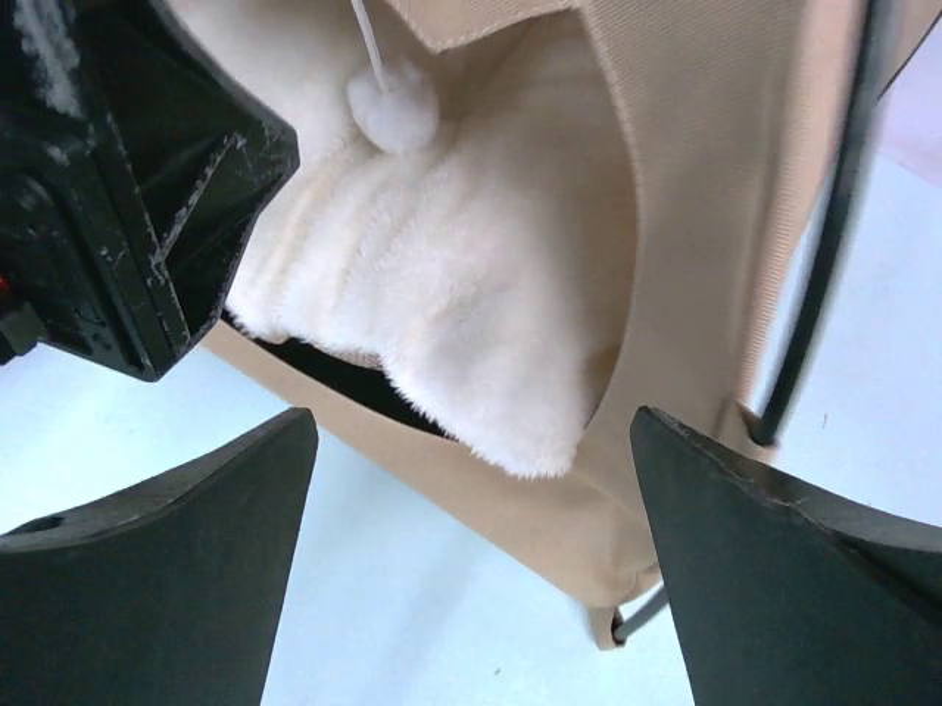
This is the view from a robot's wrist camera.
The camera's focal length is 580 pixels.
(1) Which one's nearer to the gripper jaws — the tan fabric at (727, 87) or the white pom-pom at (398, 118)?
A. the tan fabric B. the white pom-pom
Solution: A
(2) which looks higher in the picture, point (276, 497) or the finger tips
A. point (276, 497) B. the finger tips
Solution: B
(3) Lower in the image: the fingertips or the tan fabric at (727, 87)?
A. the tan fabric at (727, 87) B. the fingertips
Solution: B
